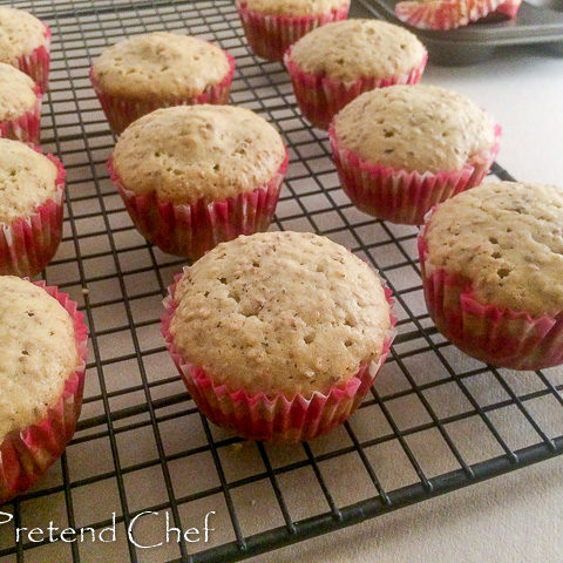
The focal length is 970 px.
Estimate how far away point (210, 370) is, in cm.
29.2
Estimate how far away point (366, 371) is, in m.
0.297
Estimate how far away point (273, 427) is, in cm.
29.7
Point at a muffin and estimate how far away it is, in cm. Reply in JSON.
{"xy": [278, 333], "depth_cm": 29.4}
